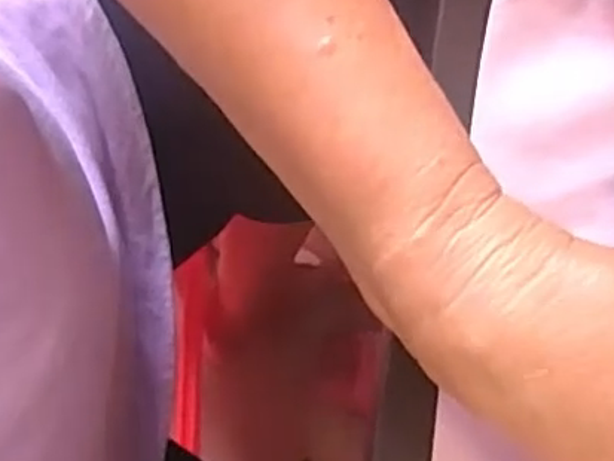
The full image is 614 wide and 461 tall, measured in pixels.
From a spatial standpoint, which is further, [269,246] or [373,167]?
[269,246]

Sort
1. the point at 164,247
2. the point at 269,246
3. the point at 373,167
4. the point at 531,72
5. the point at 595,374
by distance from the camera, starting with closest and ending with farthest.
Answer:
the point at 595,374 → the point at 373,167 → the point at 531,72 → the point at 164,247 → the point at 269,246

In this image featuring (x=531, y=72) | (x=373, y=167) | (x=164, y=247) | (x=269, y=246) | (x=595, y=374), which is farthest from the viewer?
(x=269, y=246)

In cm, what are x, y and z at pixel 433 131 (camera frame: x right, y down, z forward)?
(3.2, -2.5, 21.7)

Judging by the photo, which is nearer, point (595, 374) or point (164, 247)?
point (595, 374)

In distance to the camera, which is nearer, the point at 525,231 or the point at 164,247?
the point at 525,231

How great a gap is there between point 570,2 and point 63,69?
0.857 ft

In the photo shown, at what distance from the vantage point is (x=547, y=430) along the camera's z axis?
0.645 feet

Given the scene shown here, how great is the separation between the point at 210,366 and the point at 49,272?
629mm

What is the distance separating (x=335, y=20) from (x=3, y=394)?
0.15 m

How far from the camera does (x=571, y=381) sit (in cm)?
19.2

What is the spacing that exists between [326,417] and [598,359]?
0.83 metres

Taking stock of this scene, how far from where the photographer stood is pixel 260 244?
2.996ft

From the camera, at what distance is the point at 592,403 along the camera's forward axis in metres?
0.19

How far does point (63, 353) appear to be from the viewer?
0.973 ft

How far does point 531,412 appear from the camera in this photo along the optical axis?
197 mm

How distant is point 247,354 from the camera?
936 mm

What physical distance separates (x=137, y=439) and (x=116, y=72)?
0.641ft

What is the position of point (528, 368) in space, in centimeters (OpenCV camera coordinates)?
(4.9, 3.0, 19.5)

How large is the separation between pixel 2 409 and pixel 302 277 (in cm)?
70.5

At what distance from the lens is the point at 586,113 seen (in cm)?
29.8

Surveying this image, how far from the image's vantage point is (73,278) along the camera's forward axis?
0.31 meters

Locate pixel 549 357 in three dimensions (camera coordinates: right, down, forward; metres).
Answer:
(0.053, 0.028, 0.194)
